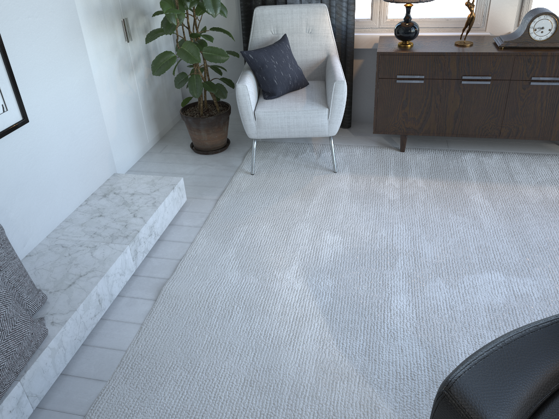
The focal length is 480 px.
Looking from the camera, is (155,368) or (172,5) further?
(172,5)

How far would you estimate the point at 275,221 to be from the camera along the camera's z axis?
91.9 inches

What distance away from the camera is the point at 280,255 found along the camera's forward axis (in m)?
2.10

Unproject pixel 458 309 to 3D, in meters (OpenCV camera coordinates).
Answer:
(0.65, 0.44, 1.76)

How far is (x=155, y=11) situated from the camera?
3.08 m

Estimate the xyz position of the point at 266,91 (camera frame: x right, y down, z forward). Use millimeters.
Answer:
(-71, -550, 2695)

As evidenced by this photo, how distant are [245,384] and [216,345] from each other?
0.20 metres

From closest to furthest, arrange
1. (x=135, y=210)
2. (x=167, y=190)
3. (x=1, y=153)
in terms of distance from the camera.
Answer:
(x=1, y=153)
(x=135, y=210)
(x=167, y=190)

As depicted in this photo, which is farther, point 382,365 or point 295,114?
point 295,114

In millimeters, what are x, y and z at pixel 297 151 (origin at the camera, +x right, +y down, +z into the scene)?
(113, -236, 2991)

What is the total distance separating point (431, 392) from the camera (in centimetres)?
148

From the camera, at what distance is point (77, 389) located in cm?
156

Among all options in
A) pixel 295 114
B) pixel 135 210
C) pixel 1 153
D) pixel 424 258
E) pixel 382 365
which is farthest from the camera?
pixel 295 114

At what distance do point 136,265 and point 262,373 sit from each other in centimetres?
78

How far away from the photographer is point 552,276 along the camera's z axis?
1.89 meters

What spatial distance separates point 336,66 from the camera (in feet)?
8.81

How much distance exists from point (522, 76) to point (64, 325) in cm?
242

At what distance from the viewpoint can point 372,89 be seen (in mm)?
3229

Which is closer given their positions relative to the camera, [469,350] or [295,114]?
[469,350]

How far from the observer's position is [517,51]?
2490 millimetres

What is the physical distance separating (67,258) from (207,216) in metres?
0.71

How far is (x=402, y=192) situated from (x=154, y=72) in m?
1.47

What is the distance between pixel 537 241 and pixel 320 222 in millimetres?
945
